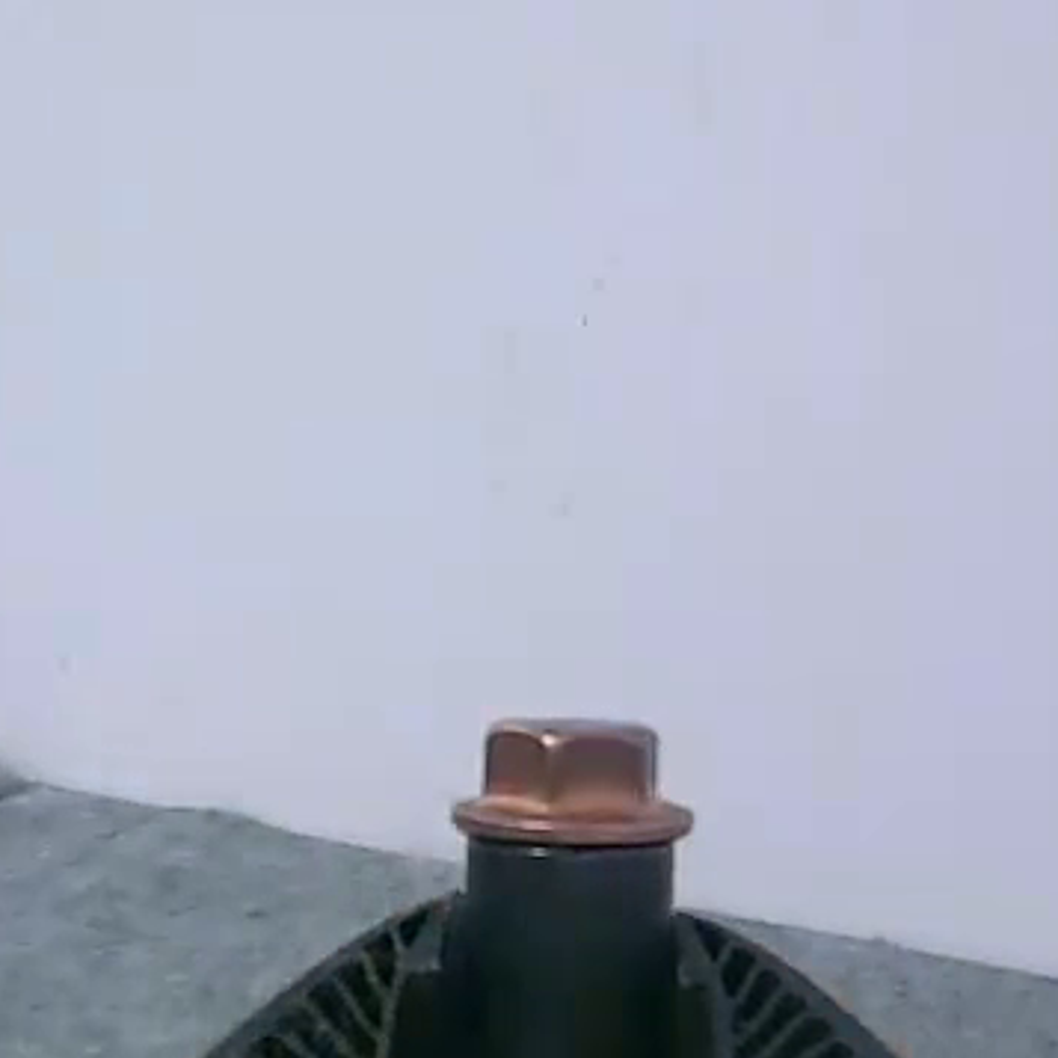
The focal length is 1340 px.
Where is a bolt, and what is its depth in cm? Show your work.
Position in the image: (567, 777)
Opposite edges: (573, 721), (573, 846)
Apparent span = 846 − 721 = 125 px
Actual span ≈ 1.0 cm
Depth = focal length × actual span / apparent span = 1340 × 1.0 / 125 = 10.7 cm
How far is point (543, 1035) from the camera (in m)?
0.114
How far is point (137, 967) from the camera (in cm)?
42.3
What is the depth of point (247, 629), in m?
0.489
